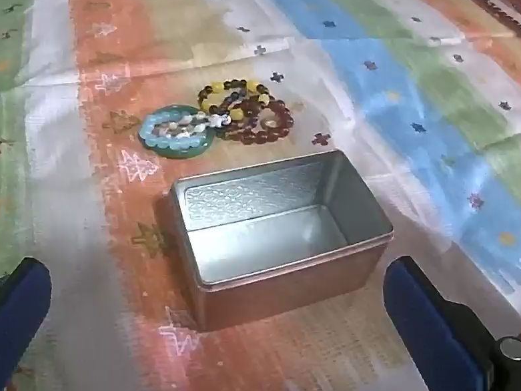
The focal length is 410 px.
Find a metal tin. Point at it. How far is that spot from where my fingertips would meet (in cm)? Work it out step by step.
Where the fingertips would meet: pixel (217, 255), depth: about 13.1 cm
Metal tin: pixel (278, 237), depth: about 33.6 cm
Forward = object depth - fingertip depth = 33.6 - 13.1 = 20.5 cm
Right of the fingertips: about 5.1 cm
Down from the fingertips: about 3.9 cm
Distance = sqrt(forward^2 + right^2 + down^2) = sqrt(20.5^2 + 5.1^2 + 3.9^2) = 21.5 cm
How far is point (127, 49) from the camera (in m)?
0.517
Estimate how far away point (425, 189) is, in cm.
37.4
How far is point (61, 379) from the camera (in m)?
0.235
